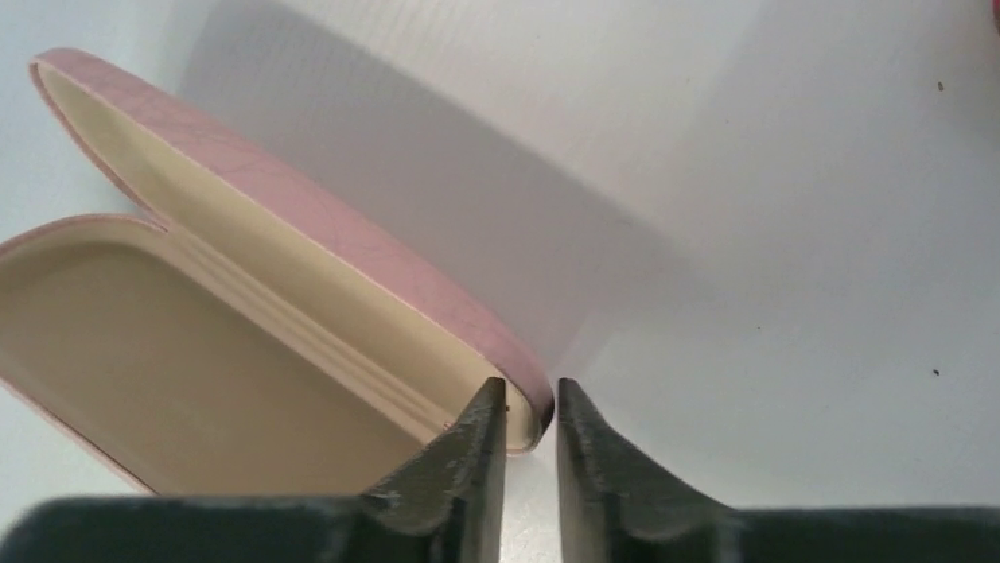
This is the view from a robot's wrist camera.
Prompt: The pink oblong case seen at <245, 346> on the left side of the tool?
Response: yep

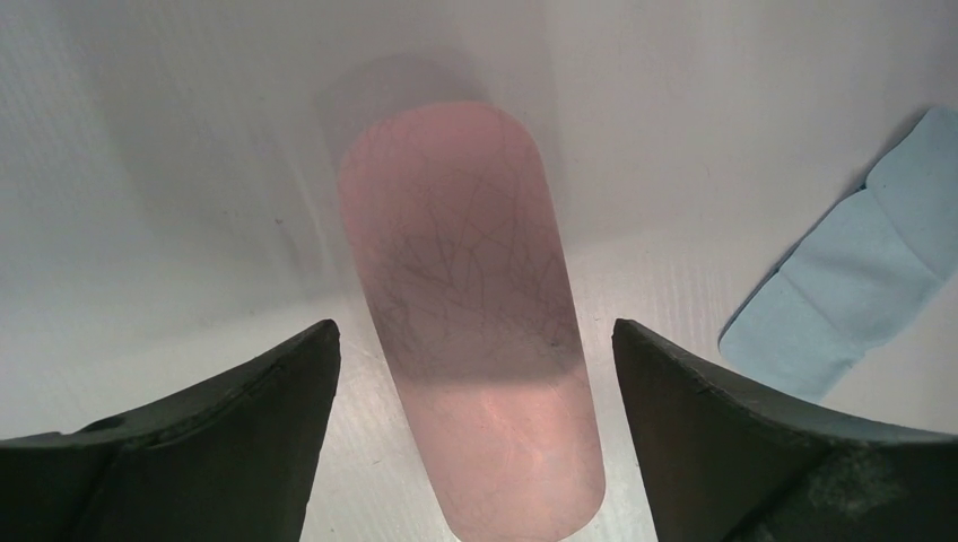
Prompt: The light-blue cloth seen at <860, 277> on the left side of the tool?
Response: nope

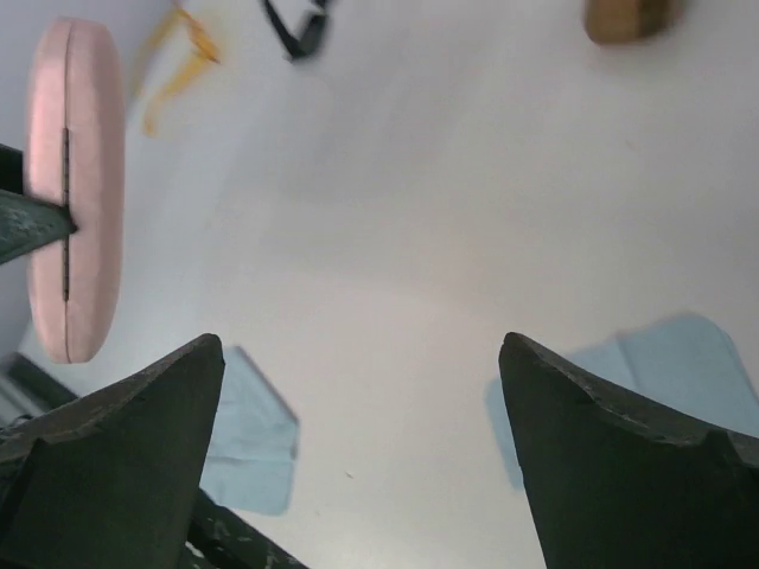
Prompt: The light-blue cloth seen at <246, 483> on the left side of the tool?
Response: yep

